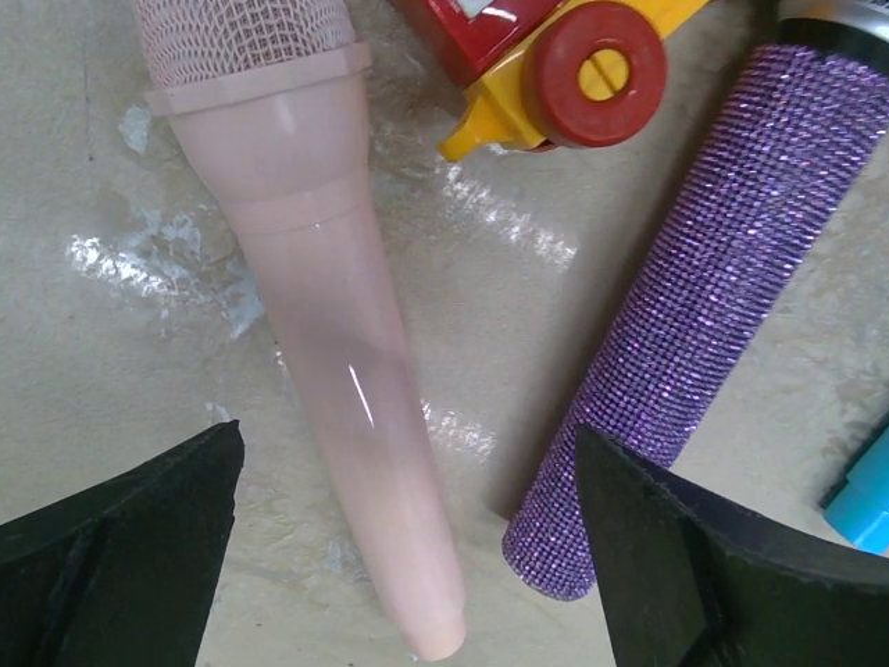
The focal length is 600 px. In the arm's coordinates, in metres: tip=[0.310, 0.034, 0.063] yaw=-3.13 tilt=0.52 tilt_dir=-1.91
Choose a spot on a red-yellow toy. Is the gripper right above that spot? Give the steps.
Red-yellow toy: pixel (550, 42)
Going straight down, the gripper lands at: (396, 400)
Offset right in the image ≈ 0.026 m
Offset up in the image ≈ 0.088 m
Image right, in the arm's axes = (cos(yaw), sin(yaw)) = (cos(-3.13), sin(-3.13)) = (-1.000, -0.012)
Image up, in the arm's axes = (-sin(yaw), cos(yaw)) = (0.012, -1.000)
Move = offset right × image right + offset up × image up = 0.026 × (-1.000, -0.012) + 0.088 × (0.012, -1.000) = (-0.025, -0.088) m
New position = tip + move = (0.310, 0.034) + (-0.025, -0.088) = (0.285, -0.054) m
Length of the move = √((-0.025)² + (-0.088)²) = 0.091 m
Lined up (within 0.02 m)? 0.091 ≥ 0.02, so no
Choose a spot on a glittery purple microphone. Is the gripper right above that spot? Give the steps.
Glittery purple microphone: pixel (703, 278)
Going straight down, the gripper lands at: (396, 400)
Offset right in the image ≈ 0.086 m
Offset up in the image ≈ 0.033 m
Image right, in the arm's axes = (cos(yaw), sin(yaw)) = (cos(-3.13), sin(-3.13)) = (-1.000, -0.012)
Image up, in the arm's axes = (-sin(yaw), cos(yaw)) = (0.012, -1.000)
Move = offset right × image right + offset up × image up = 0.086 × (-1.000, -0.012) + 0.033 × (0.012, -1.000) = (-0.086, -0.034) m
New position = tip + move = (0.310, 0.034) + (-0.086, -0.034) = (0.224, 0.000) m
Length of the move = √((-0.086)² + (-0.034)²) = 0.092 m
Lined up (within 0.02 m)? 0.092 ≥ 0.02, so no
